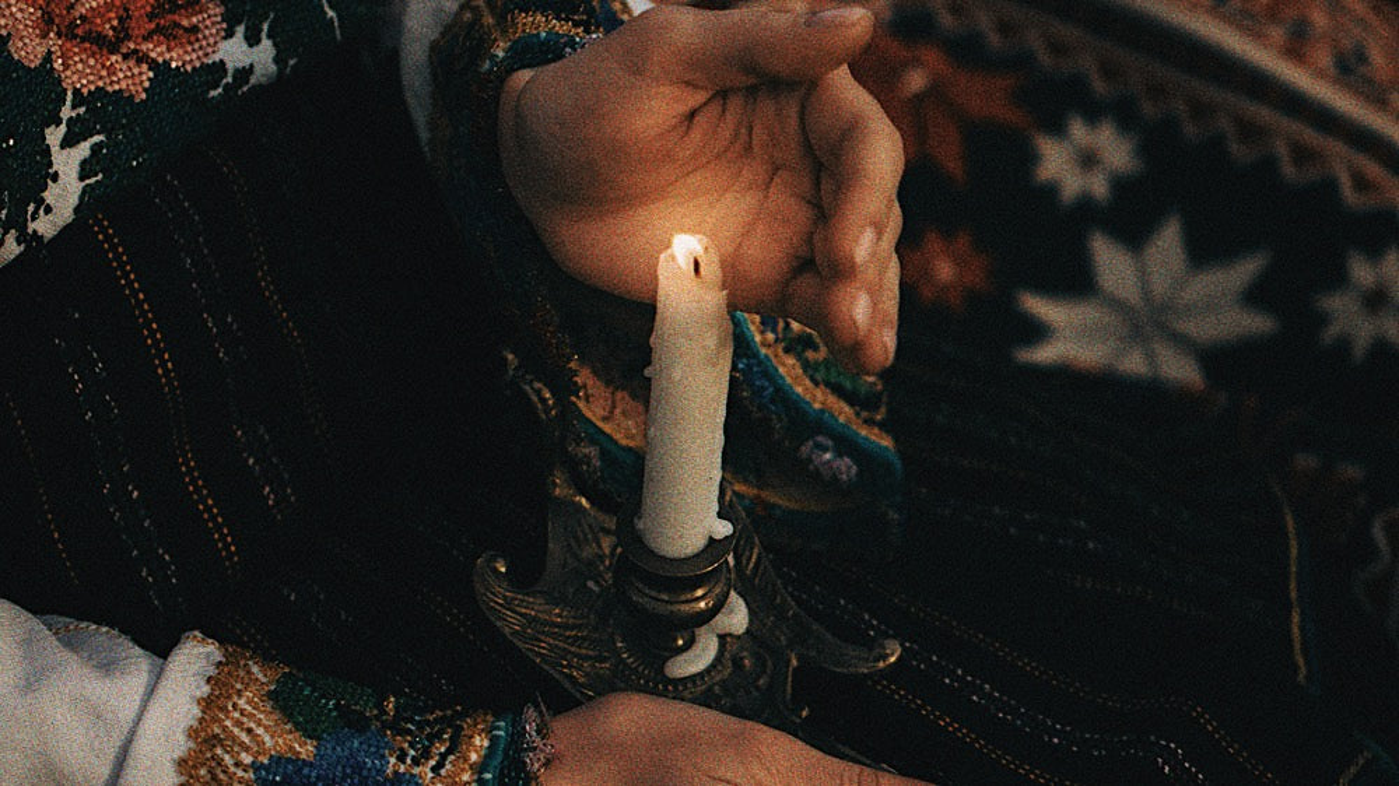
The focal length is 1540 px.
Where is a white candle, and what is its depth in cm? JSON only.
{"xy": [687, 403], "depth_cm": 40.7}
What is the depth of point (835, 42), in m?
0.41
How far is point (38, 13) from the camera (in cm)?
46.9
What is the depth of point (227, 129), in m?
0.54
